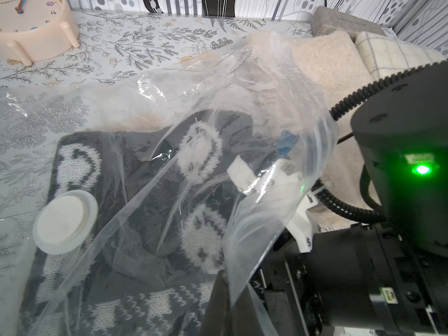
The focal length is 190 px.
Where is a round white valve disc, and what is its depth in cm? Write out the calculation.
Pixel: (64, 220)
Endpoints: (44, 206), (87, 237)
Span in pixels = √((87 - 44)² + (237 - 206)²) = 53 px
True span ≈ 5.2 cm
Depth = focal length × true span / span in pixels = 190 × 5.2 / 53 = 18.6 cm
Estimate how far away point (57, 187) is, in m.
0.207
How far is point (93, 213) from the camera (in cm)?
19.8
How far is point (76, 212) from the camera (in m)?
0.190
